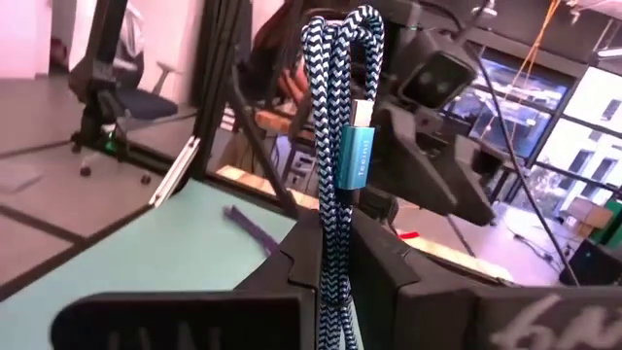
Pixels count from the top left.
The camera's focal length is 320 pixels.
Need depth of the teal connector @ 352,146 from the camera.
A: 0.04 meters
B: 0.09 meters
=> B
Looking at this photo, what's the depth of the surface at 532,167?
A: 1.11 meters
B: 3.83 meters
C: 0.60 meters
D: 2.07 meters
=> B
Is the surface at 533,117 less than 1.9 meters out from the lens?
A: Yes
B: No
=> B
